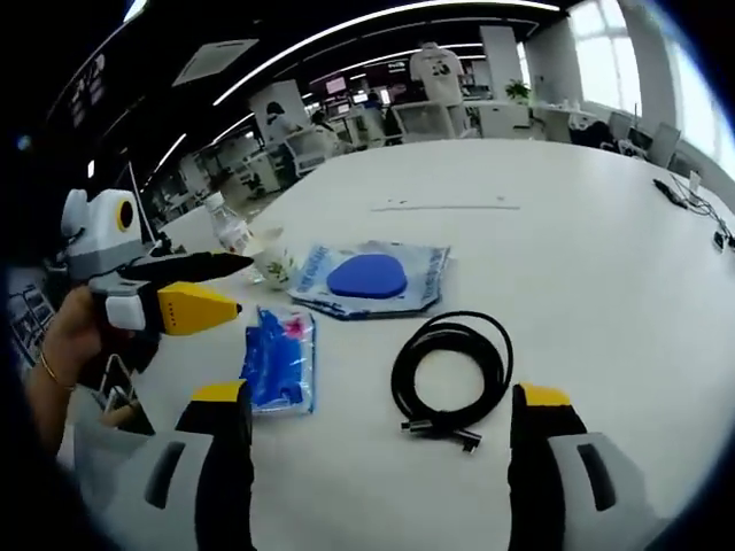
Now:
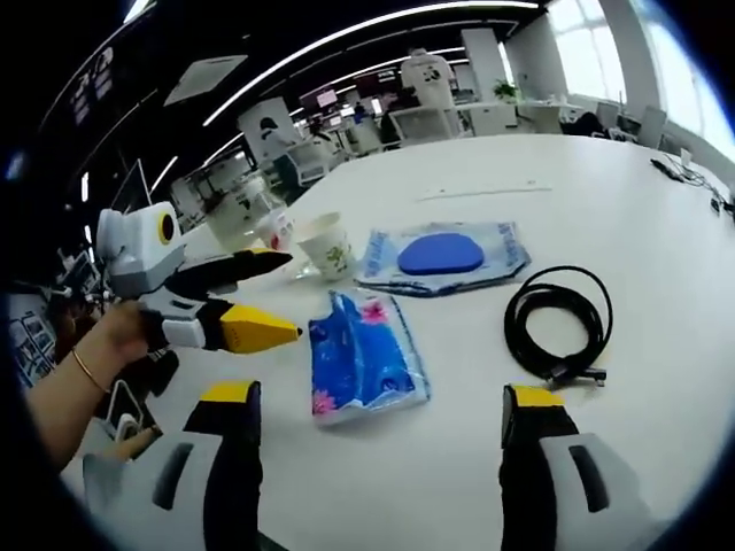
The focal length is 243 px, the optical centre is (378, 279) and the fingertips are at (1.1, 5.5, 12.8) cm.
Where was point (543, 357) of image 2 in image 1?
[418, 406]
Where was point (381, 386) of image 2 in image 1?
[280, 393]
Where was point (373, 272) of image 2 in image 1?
[305, 288]
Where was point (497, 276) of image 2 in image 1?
[407, 309]
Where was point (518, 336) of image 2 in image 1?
[404, 378]
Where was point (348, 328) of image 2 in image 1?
[262, 341]
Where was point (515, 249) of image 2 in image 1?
[432, 283]
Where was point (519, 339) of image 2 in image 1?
[404, 380]
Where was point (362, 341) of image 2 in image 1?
[273, 353]
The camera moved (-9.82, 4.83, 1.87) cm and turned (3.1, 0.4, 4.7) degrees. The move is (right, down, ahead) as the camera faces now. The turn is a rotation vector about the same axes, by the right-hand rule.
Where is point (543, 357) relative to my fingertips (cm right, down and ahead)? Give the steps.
Match in image 1: (418, 406)
Lens distortion: too large to triangulate
Estimated depth ~ 15.9 cm
Right of the camera ~ 13.6 cm
Down from the camera ~ 6.5 cm
From the fingertips = (right, down, depth) - fingertips = (13.6, 6.5, 15.9) - (1.1, 5.5, 12.8) = (12.5, 1.0, 3.1) cm
Between the fingers? no
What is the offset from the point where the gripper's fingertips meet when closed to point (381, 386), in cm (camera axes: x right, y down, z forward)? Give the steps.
Match in image 1: (280, 393)
Lens distortion: too large to triangulate
Estimated depth ~ 19.1 cm
Right of the camera ~ 0.3 cm
Down from the camera ~ 9.0 cm
From the fingertips = (right, down, depth) - fingertips = (0.3, 9.0, 19.1) - (1.1, 5.5, 12.8) = (-0.8, 3.5, 6.3) cm
Between the fingers? no
